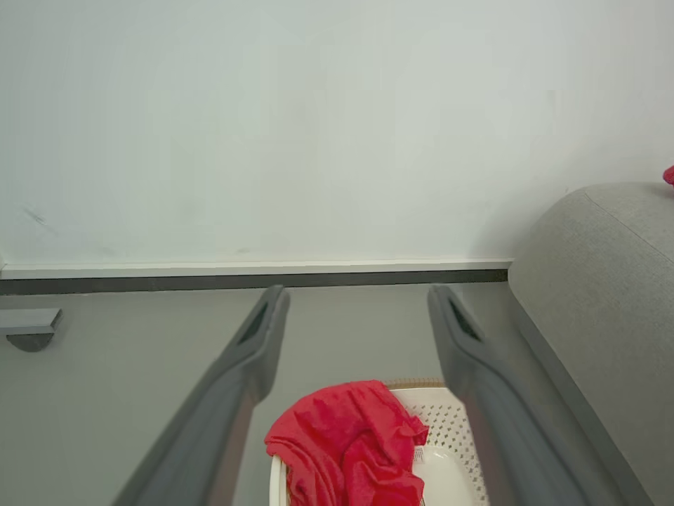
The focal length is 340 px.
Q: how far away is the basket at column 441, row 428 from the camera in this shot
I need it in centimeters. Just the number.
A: 48.8
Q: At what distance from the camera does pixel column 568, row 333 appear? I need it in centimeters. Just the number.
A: 52.1
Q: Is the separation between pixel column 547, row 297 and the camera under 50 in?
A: yes
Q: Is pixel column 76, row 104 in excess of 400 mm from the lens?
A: yes
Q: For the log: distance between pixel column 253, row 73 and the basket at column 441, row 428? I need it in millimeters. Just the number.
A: 603
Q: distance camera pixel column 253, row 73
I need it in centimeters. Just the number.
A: 52.9
